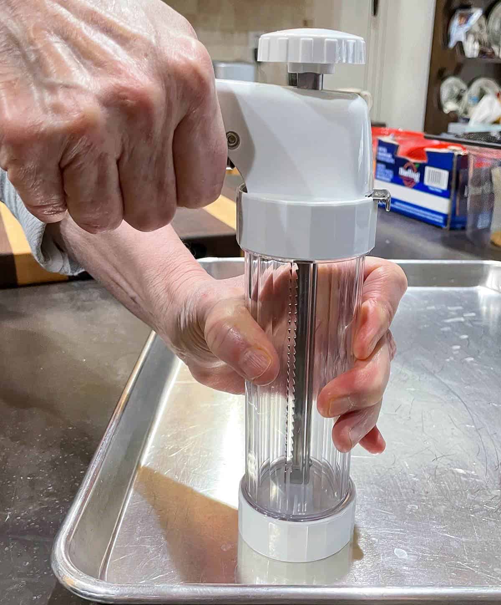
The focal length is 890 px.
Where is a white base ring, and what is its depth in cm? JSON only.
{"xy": [297, 532], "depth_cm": 47.9}
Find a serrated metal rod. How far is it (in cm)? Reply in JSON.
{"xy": [303, 371], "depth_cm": 47.4}
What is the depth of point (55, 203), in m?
0.41
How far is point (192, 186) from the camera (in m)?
0.43
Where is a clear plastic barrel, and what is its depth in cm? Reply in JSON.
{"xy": [291, 399], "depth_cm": 48.3}
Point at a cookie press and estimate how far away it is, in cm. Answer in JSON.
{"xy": [299, 283], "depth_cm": 45.5}
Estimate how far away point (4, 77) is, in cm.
38.2
